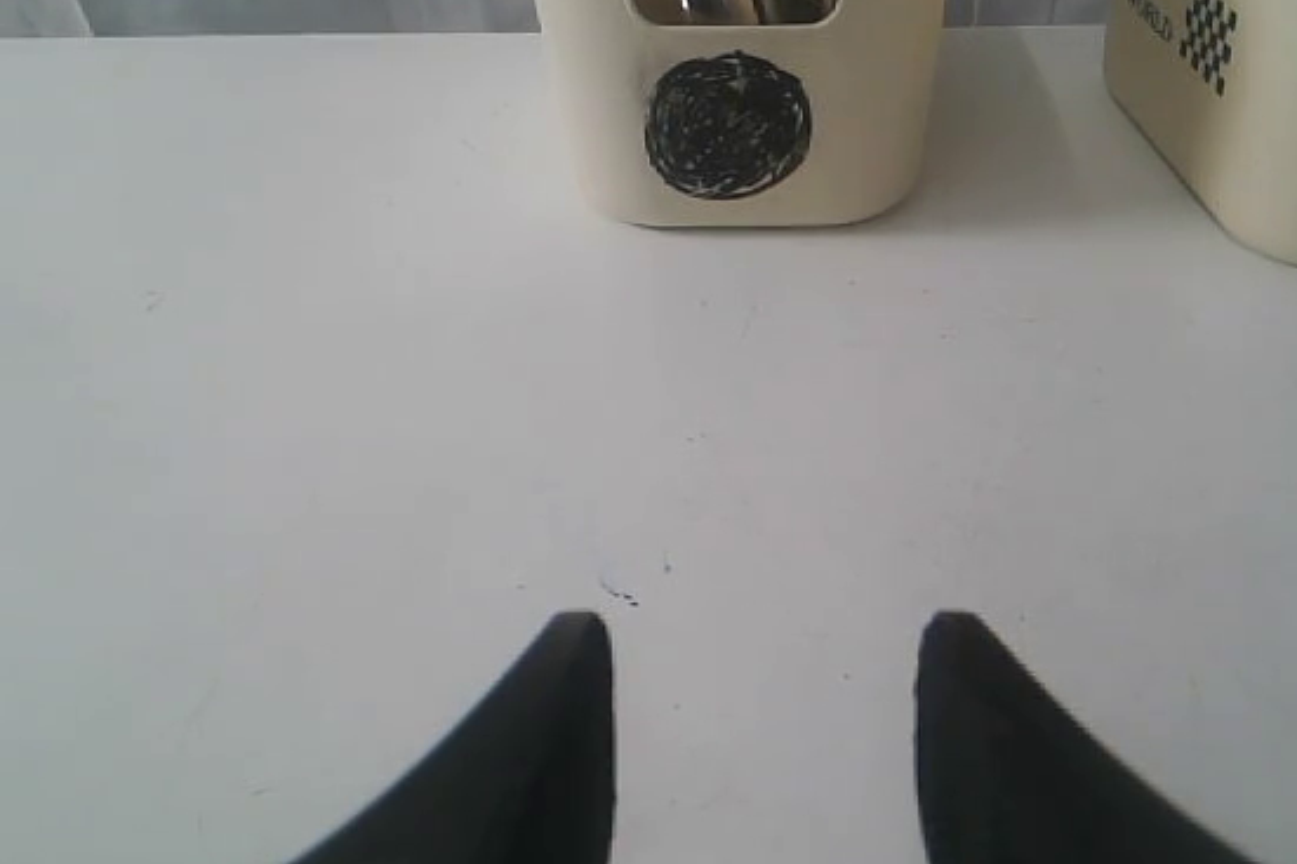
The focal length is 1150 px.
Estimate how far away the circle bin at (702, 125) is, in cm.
45.9
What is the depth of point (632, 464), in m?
0.380
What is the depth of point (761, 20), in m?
0.445
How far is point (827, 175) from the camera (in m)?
0.479
